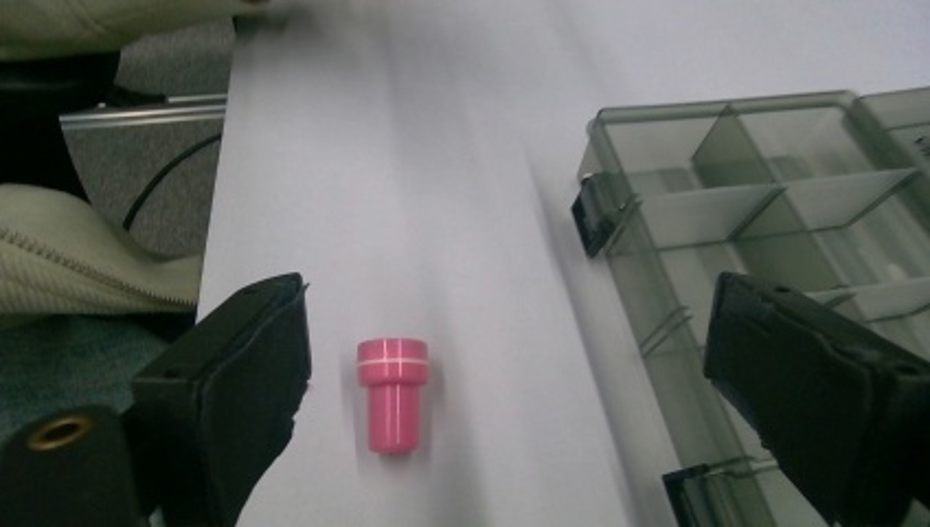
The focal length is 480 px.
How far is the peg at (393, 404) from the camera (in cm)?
16.0
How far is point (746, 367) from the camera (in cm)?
8.0
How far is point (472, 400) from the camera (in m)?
0.182
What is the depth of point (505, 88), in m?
0.272
